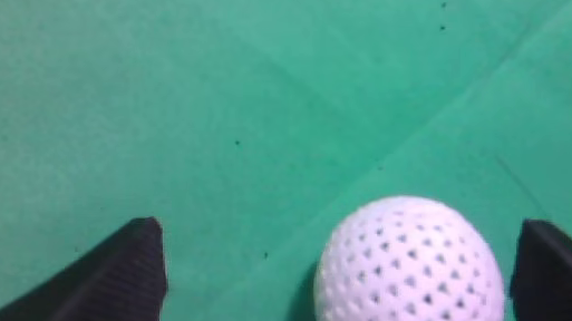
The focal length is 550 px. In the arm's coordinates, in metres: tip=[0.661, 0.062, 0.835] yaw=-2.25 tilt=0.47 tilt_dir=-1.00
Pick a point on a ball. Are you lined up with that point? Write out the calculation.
Ball: at (410, 298)
Where the gripper would land: (342, 262)
Gap right in the image ≈ 0.009 m
Gap up in the image ≈ -0.003 m
Image right, in the arm's axes = (cos(yaw), sin(yaw)) = (cos(-2.25), sin(-2.25)) = (-0.628, -0.778)
Image up, in the arm's axes = (-sin(yaw), cos(yaw)) = (0.778, -0.628)
Move = gap right × image right + gap up × image up = 0.009 × (-0.628, -0.778) + (-0.003) × (0.778, -0.628) = (-0.008, -0.005) m
Target = tip + move = (0.661, 0.062) + (-0.008, -0.005) = (0.653, 0.057) m
Distance to move = √((-0.008)² + (-0.005)²) = 0.009 m
Lined up (within 0.02 m)? 0.009 < 0.02, so yes
